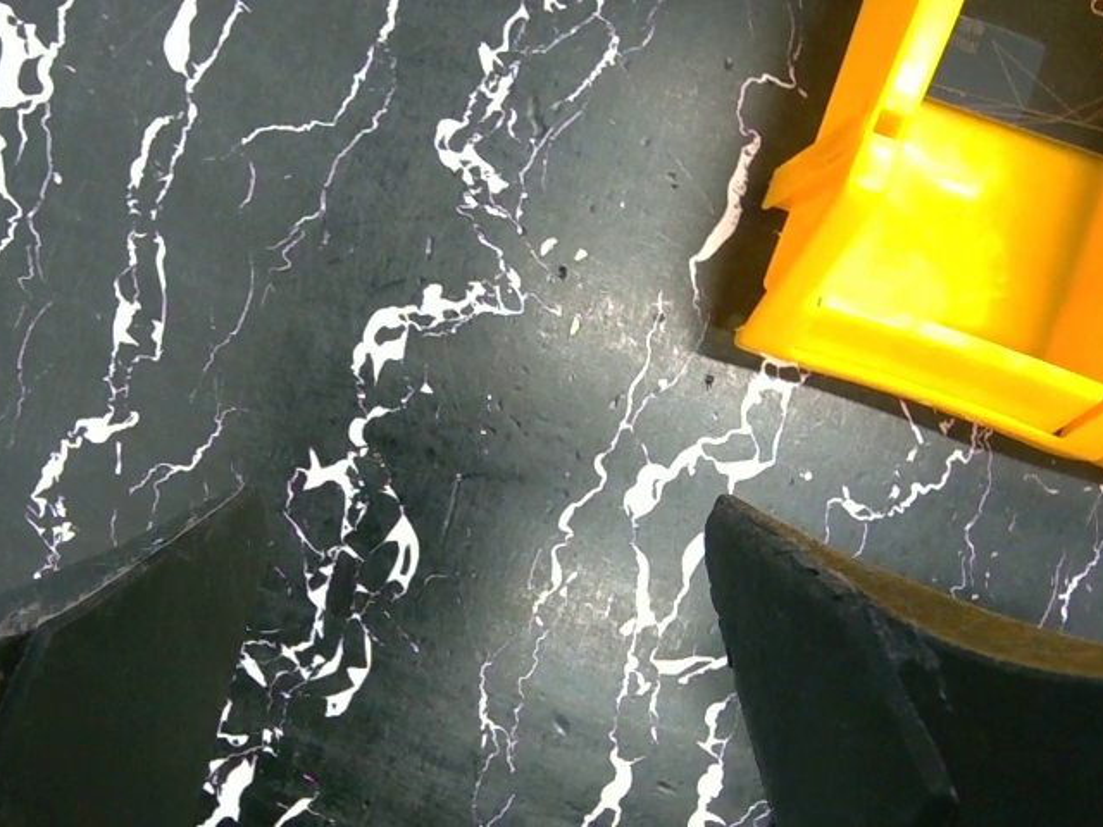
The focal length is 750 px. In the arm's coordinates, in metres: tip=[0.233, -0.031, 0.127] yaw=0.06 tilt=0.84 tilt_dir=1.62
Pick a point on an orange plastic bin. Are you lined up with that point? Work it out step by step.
Orange plastic bin: pixel (981, 259)
Where the gripper would land, going straight down: (481, 458)
Offset right in the picture ≈ 0.173 m
Offset up in the picture ≈ 0.070 m
Picture right, in the arm's axes = (cos(yaw), sin(yaw)) = (cos(0.06), sin(0.06)) = (0.998, 0.060)
Picture up, in the arm's axes = (-sin(yaw), cos(yaw)) = (-0.060, 0.998)
Move = offset right · picture right + offset up · picture up = 0.173 · (0.998, 0.060) + 0.070 · (-0.060, 0.998) = (0.168, 0.080) m
New position = tip + move = (0.233, -0.031) + (0.168, 0.080) = (0.401, 0.049) m
Distance to move = √(0.168² + 0.080²) = 0.186 m
Lined up (within 0.02 m)? 0.186 ≥ 0.02, so no
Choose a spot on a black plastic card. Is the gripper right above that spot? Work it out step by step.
Black plastic card: pixel (1041, 69)
Where the gripper would land, going straight down: (481, 458)
Offset right in the picture ≈ 0.190 m
Offset up in the picture ≈ 0.133 m
Picture right, in the arm's axes = (cos(yaw), sin(yaw)) = (cos(0.06), sin(0.06)) = (0.998, 0.060)
Picture up, in the arm's axes = (-sin(yaw), cos(yaw)) = (-0.060, 0.998)
Move = offset right · picture right + offset up · picture up = 0.190 · (0.998, 0.060) + 0.133 · (-0.060, 0.998) = (0.182, 0.144) m
New position = tip + move = (0.233, -0.031) + (0.182, 0.144) = (0.415, 0.113) m
Distance to move = √(0.182² + 0.144²) = 0.232 m
Lined up (within 0.02 m)? 0.232 ≥ 0.02, so no
